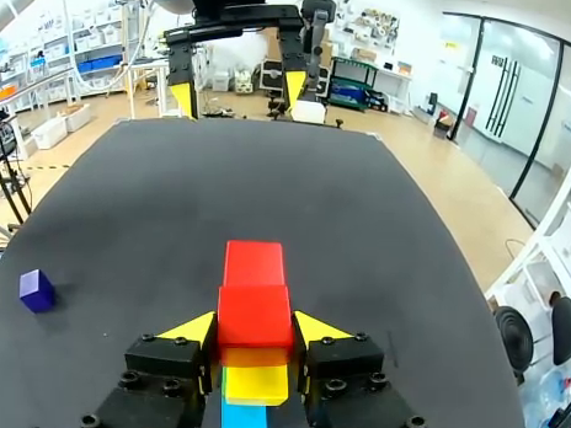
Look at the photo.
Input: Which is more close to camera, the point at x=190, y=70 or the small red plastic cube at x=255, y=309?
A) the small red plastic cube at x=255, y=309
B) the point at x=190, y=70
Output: A
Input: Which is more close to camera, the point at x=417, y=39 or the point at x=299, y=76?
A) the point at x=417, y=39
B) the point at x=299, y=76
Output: B
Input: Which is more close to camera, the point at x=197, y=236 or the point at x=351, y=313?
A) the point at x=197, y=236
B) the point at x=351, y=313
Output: B
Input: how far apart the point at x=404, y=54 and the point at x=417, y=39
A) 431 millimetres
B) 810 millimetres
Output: A
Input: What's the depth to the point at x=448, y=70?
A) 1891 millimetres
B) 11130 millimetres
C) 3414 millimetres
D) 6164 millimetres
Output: C
